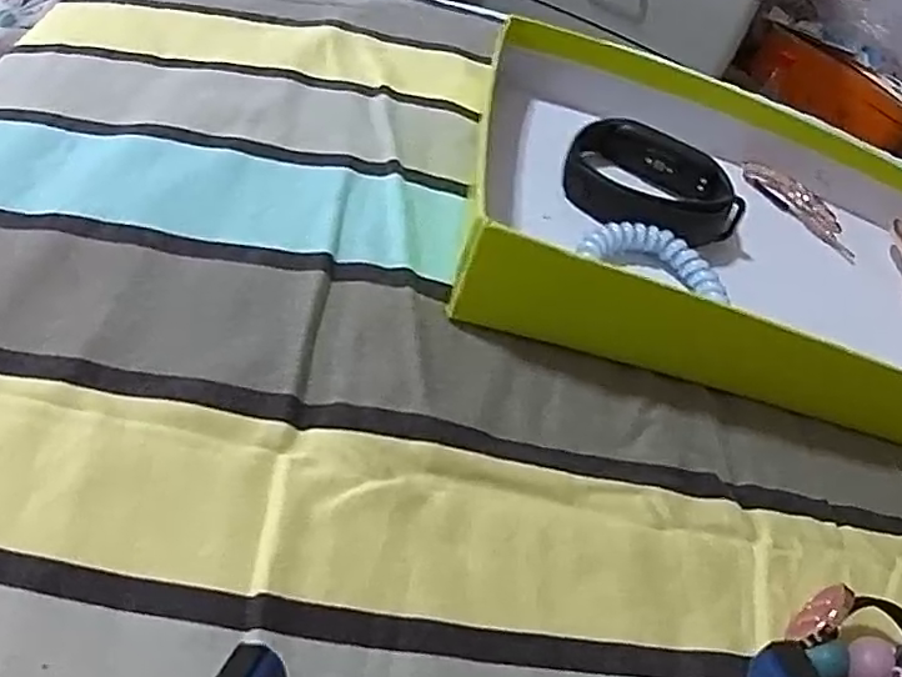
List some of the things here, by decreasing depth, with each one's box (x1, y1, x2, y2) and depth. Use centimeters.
black smart band: [562, 117, 745, 246]; 24.9 cm
blue spiral hair tie: [575, 222, 730, 305]; 24.0 cm

